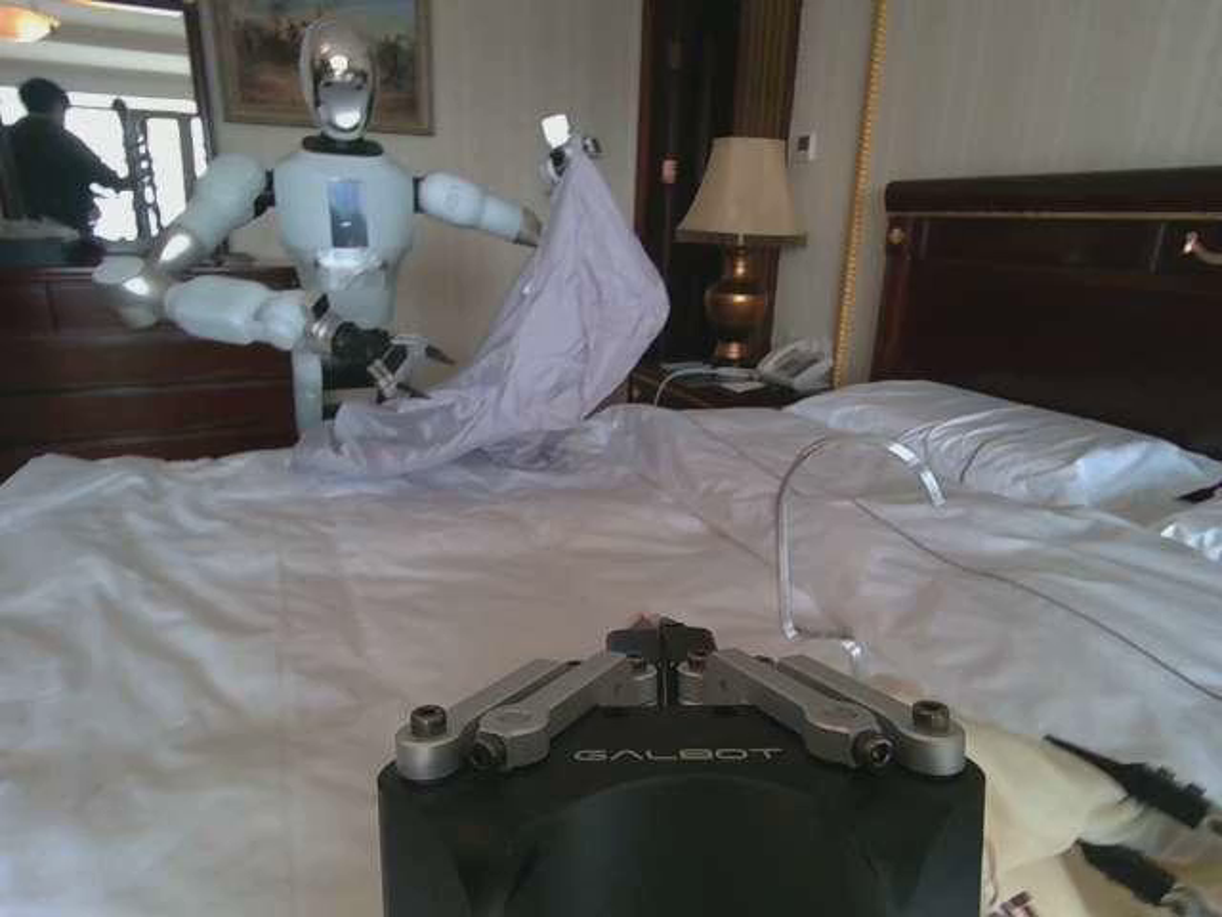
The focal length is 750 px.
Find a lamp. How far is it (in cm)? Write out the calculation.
Position in the image: (739, 211)
Edges: (718, 138), (759, 323)
Apparent size = √((759 - 718)² + (323 - 138)²) = 189 px
Physical size ≈ 60.5 cm
Depth = focal length · physical size / apparent size = 750 · 60.5 / 189 = 240.1 cm
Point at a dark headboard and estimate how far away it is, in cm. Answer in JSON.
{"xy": [1051, 291], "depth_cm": 174.1}
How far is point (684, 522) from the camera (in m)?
1.218
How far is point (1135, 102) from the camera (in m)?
1.576
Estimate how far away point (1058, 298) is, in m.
1.724
